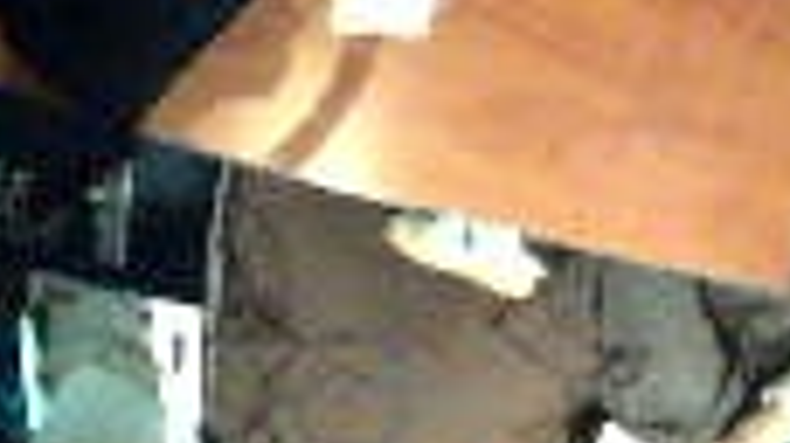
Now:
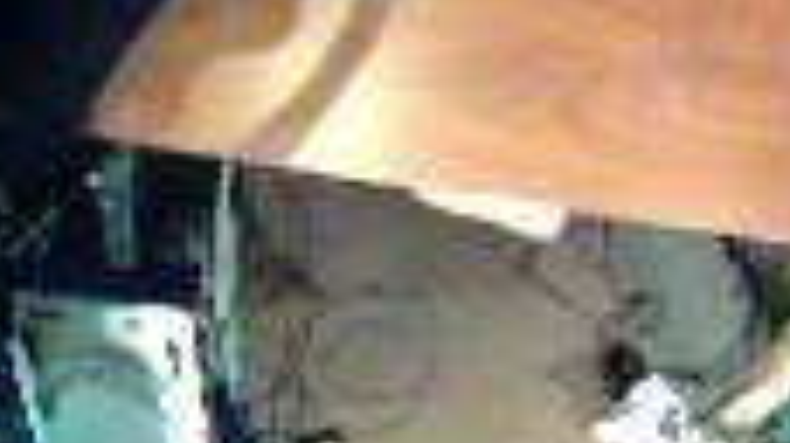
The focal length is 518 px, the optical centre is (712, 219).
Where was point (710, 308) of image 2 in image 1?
[682, 365]
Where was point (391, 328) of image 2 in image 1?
[362, 377]
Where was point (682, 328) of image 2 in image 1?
[654, 384]
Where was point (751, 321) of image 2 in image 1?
[724, 383]
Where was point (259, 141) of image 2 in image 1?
[293, 158]
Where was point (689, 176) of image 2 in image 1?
[656, 218]
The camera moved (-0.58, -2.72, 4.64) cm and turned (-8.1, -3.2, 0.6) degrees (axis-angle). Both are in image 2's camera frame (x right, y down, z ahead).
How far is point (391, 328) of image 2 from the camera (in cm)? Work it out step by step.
Same point in image 1: (362, 377)
Lens distortion: too large to triangulate
Estimated depth: about 100.1 cm
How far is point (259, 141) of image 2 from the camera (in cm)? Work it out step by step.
Same point in image 1: (293, 158)
Lens distortion: too large to triangulate
Estimated depth: about 18.2 cm
